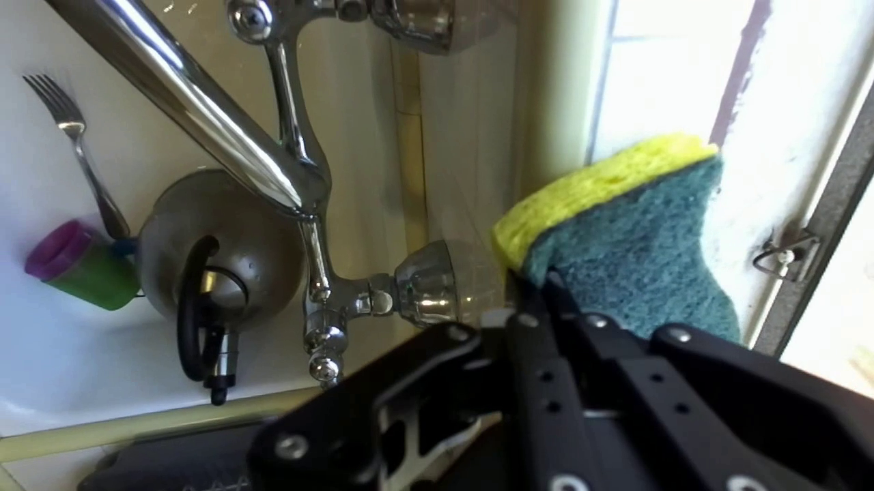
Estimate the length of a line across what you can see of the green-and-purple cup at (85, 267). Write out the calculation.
Real size ≈ 7.8 cm
Edge pixels: (74, 296), (99, 233)
Size in the image = sqrt((99 - 74)^2 + (296 - 233)^2) = 68 px
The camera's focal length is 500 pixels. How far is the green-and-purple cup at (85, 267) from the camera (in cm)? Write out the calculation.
Depth = focal length * real size / size in the image = 500 * 7.8 / 68 = 57.4 cm
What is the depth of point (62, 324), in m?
0.63
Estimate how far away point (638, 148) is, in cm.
15.8
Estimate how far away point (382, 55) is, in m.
0.41
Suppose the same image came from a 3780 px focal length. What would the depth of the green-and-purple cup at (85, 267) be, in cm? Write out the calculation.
Depth = focal length * real size / size in the image = 3780 * 7.8 / 68 = 433.6 cm
